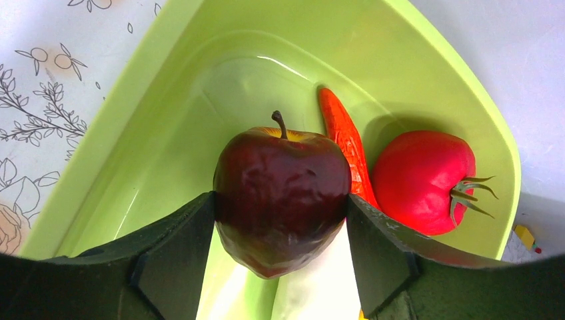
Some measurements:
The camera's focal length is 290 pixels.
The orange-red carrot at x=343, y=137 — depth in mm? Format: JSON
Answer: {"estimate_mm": 195}
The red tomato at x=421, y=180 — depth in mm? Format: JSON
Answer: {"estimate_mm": 185}
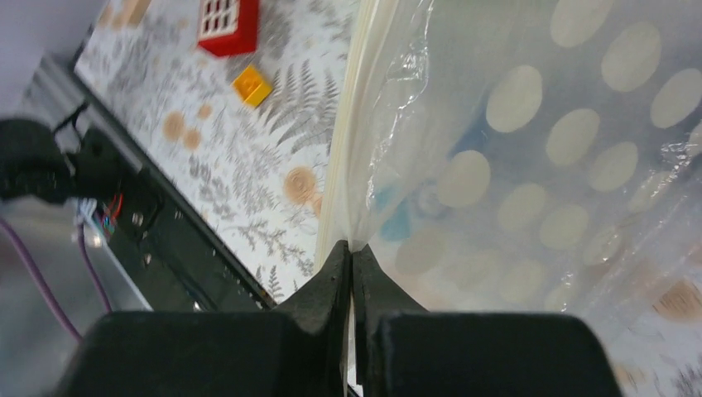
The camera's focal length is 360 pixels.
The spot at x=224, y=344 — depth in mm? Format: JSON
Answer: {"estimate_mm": 32}
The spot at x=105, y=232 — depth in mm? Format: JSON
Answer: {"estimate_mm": 503}
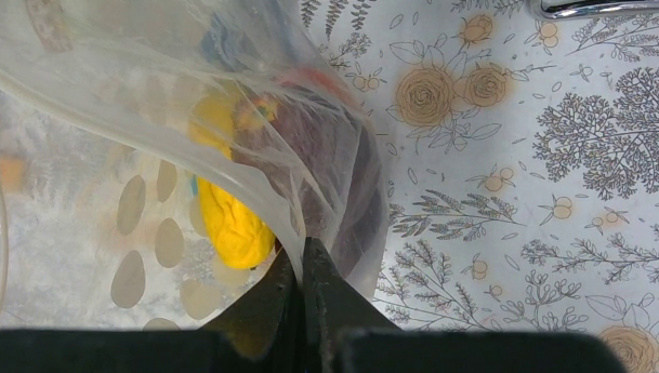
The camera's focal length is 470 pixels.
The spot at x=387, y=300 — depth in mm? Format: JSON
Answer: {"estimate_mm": 356}
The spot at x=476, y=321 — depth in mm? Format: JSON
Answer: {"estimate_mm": 341}
